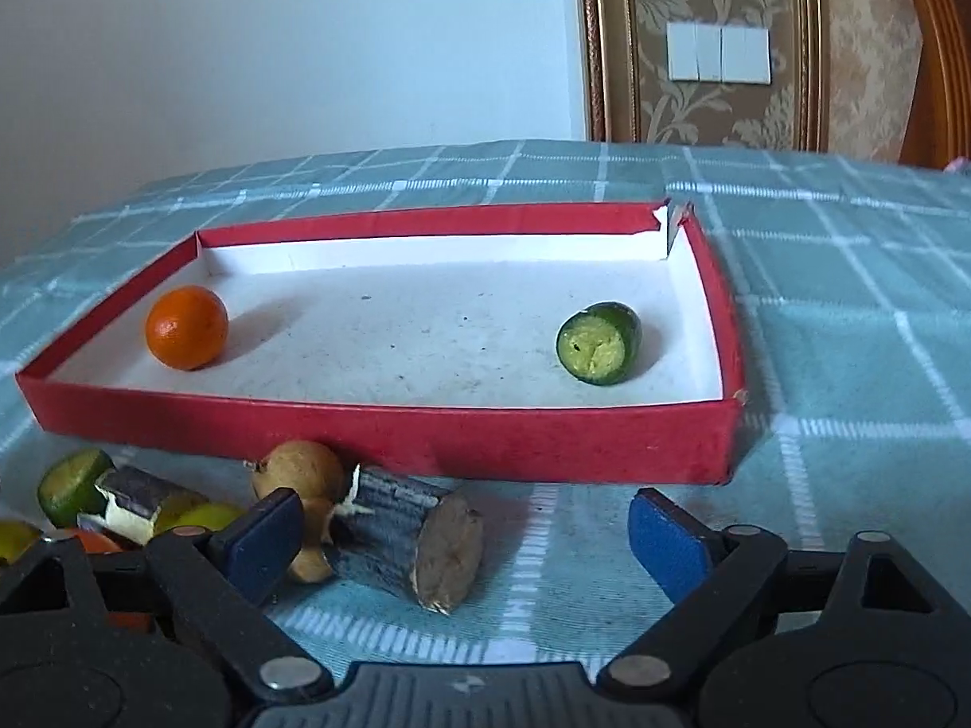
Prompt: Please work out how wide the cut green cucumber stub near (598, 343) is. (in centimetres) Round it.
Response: The true width of the cut green cucumber stub near (598, 343) is 3 centimetres.

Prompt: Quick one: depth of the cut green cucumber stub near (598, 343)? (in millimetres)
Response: The distance between the lens and the cut green cucumber stub near (598, 343) is 228 millimetres.

